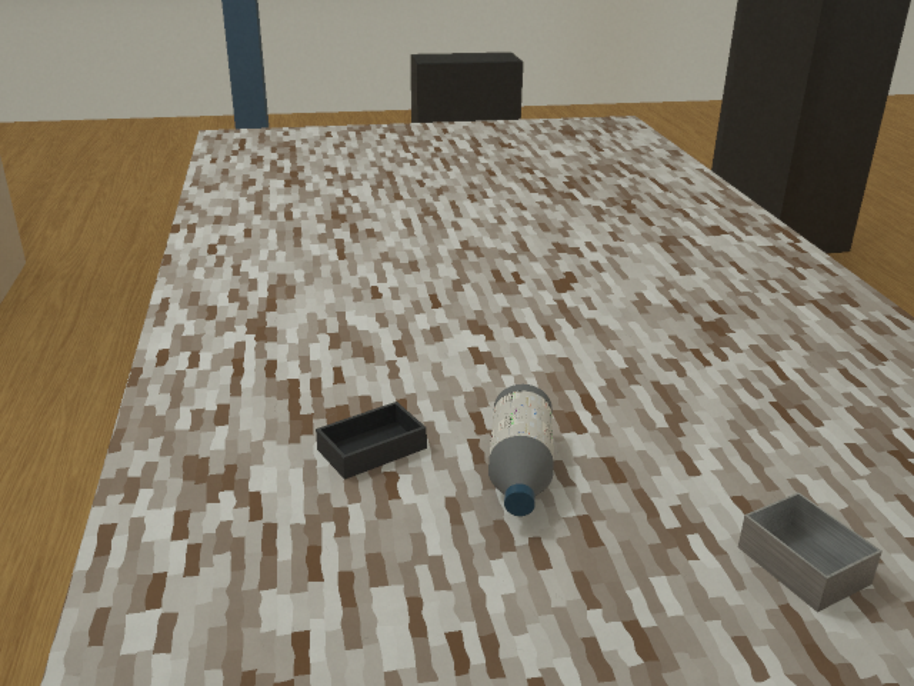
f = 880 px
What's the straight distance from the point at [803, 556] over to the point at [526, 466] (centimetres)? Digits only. 28
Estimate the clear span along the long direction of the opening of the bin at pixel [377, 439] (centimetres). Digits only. 10
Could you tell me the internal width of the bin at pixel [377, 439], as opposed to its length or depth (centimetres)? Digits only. 6
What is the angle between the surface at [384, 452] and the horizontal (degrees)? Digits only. 89
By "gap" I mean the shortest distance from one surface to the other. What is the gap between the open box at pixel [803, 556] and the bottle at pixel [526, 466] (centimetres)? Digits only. 19
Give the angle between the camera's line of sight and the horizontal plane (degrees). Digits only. 29
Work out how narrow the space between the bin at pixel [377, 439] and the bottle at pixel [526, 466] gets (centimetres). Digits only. 7
